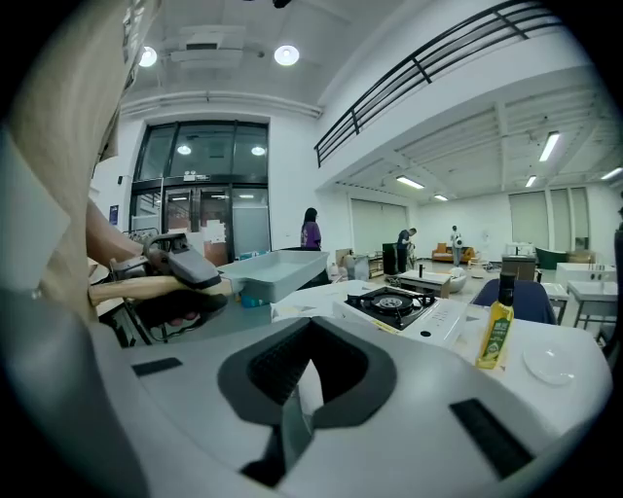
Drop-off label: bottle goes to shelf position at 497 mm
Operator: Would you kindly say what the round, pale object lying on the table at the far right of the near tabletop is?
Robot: A small plate or dish
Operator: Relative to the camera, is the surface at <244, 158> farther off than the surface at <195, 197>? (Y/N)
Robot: Y
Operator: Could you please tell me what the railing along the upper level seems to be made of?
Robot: It seems to be made of black metal.
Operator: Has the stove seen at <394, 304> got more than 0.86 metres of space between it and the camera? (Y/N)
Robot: N
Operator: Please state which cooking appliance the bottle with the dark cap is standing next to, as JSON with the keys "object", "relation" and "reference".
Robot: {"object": "bottle", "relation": "next to", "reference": "gas stove"}
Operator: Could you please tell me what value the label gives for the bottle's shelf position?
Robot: 497 mm
